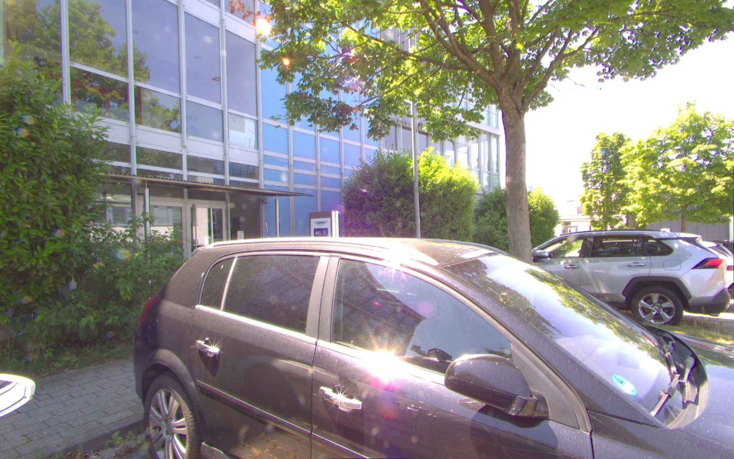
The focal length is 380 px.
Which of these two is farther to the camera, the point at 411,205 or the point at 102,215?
the point at 411,205

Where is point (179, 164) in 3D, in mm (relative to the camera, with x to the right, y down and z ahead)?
(-5468, -2003, 10886)

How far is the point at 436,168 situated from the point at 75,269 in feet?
30.0

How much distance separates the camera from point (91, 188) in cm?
454

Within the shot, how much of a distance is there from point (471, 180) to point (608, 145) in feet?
57.8

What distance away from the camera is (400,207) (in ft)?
35.3

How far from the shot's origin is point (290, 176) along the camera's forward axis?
12.4 m

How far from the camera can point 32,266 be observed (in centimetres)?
415

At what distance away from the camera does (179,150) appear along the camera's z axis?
9.48 meters

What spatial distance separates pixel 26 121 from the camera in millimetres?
3840

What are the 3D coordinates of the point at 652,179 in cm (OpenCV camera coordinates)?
(1532, -295, 2019)

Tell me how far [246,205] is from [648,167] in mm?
21345

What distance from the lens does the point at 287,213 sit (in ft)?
40.6

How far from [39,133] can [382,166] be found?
8524 mm

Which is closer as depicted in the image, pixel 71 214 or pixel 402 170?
pixel 71 214

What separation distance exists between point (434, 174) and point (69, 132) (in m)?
9.08

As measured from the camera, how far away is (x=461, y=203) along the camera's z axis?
11.8 m

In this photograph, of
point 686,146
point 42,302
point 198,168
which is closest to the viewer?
point 42,302

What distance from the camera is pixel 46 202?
409 cm

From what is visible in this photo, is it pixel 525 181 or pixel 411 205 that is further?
pixel 411 205

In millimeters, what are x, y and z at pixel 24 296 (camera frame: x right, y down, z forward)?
(-3793, 634, 4152)

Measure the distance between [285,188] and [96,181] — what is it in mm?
7573

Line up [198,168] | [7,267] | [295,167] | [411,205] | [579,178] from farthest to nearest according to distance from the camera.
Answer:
[579,178] → [295,167] → [198,168] → [411,205] → [7,267]
